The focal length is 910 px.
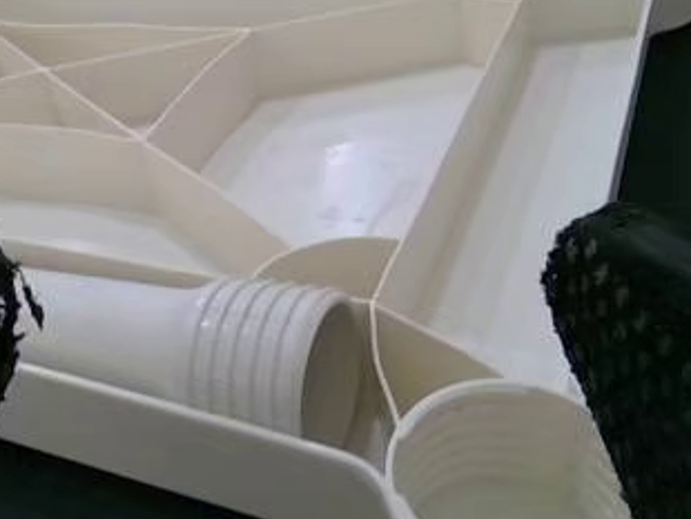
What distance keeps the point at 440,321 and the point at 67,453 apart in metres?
0.11

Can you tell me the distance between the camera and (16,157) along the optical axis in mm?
340

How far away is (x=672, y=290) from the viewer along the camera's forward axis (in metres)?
0.08

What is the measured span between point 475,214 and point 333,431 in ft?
0.36

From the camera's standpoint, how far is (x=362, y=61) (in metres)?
0.40

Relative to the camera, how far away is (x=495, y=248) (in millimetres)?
285

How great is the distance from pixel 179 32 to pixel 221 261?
0.548ft

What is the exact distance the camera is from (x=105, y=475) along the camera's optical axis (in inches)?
9.14

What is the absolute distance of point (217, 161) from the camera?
0.35 meters

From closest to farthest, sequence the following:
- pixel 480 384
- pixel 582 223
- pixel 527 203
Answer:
pixel 582 223 < pixel 480 384 < pixel 527 203

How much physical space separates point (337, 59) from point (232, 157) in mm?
79

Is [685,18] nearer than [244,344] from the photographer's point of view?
No

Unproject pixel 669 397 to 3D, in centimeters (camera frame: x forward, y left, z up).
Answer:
(8.2, -2.7, -1.2)

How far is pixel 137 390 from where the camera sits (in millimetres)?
214

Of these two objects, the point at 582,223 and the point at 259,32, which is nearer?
the point at 582,223

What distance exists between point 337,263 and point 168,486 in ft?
0.24

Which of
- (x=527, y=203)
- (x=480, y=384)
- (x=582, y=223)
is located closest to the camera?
(x=582, y=223)

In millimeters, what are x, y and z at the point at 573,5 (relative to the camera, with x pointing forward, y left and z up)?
(402, -96, 109)

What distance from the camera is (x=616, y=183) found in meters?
0.29

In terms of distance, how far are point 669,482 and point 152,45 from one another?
0.38 m

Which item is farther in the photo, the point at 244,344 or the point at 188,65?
the point at 188,65

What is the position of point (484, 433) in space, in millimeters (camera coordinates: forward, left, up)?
(189, -27, -35)

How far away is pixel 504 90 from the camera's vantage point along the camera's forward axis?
359 millimetres
